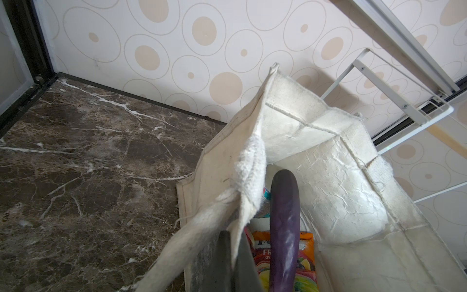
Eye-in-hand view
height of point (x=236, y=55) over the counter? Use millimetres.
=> 191mm
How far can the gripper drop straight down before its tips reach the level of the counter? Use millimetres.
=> 248mm
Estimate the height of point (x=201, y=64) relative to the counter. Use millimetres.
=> 133mm
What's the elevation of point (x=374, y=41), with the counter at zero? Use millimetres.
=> 385mm
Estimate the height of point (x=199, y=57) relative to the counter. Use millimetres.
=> 148mm
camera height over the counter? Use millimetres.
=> 341mm
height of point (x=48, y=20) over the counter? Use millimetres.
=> 92mm
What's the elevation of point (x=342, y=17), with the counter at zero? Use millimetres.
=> 376mm
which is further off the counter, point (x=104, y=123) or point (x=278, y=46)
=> Point (x=278, y=46)
